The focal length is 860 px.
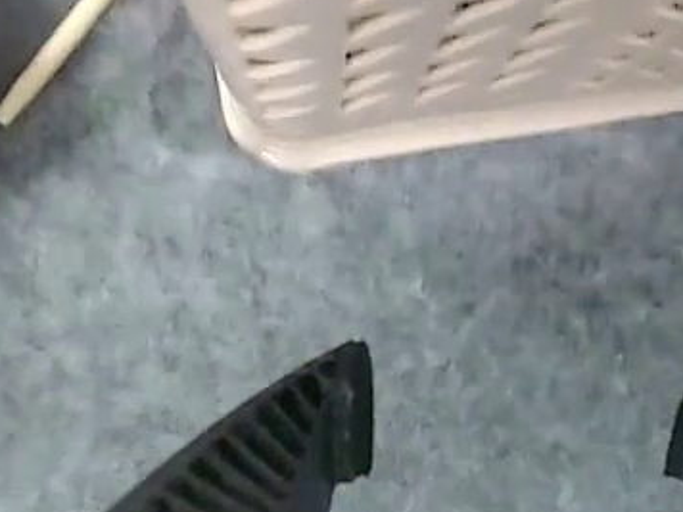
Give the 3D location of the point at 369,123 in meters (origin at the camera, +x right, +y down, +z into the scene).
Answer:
(0.006, -0.031, 0.200)

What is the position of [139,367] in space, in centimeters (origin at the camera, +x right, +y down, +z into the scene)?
(-4.8, 2.6, 21.4)

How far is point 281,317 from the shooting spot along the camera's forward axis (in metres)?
0.215

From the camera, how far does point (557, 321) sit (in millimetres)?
216

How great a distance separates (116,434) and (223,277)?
0.044 metres

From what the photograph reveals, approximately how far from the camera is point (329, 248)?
0.217 metres

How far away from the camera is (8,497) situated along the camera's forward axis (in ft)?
0.690

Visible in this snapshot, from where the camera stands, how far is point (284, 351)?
0.703 feet

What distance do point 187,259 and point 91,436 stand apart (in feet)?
0.152

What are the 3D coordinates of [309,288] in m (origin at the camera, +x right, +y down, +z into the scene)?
(-0.008, 0.008, 0.216)

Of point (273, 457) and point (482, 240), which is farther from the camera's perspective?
point (482, 240)

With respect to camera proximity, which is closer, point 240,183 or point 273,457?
point 273,457

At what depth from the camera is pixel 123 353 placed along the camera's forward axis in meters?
0.214

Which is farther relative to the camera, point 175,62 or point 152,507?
point 175,62

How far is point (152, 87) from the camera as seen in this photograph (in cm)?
22.1

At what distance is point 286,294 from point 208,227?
0.025 metres

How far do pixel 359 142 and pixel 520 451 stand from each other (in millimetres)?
86

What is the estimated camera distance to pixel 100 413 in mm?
212

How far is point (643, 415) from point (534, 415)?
28 millimetres

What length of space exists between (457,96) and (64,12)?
0.338ft

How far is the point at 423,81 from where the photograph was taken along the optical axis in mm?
168
